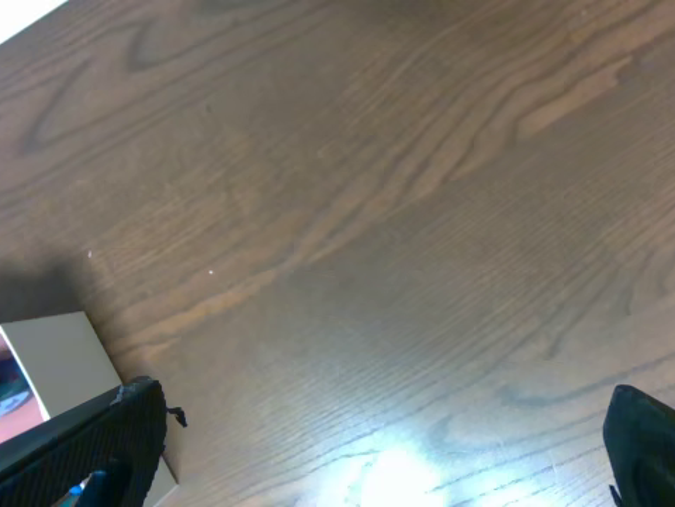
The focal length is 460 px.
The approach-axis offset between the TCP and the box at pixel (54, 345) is 241 mm.
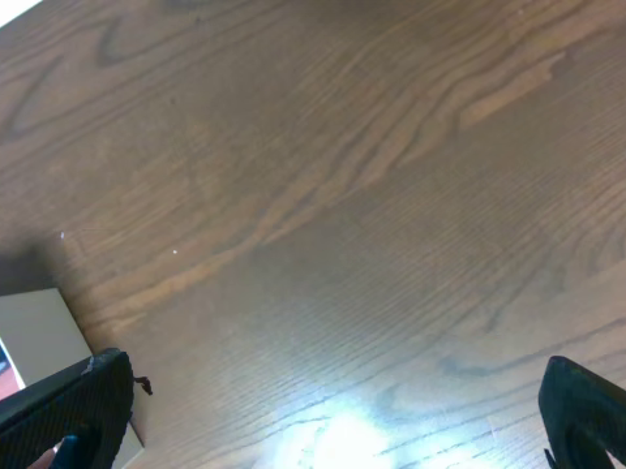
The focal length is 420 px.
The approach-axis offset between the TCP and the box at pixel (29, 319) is 241 mm.
